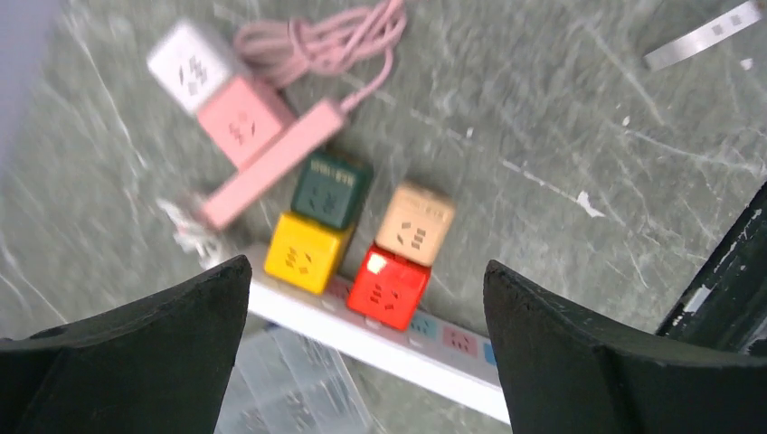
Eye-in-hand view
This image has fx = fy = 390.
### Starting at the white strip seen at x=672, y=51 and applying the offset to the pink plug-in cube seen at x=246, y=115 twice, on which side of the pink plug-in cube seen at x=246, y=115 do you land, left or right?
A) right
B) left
B

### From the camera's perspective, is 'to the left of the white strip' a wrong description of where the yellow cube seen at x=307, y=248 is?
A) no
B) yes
A

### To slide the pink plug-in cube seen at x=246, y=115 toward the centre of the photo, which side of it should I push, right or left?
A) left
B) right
A

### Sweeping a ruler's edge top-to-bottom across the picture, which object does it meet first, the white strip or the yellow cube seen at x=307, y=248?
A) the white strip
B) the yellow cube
A

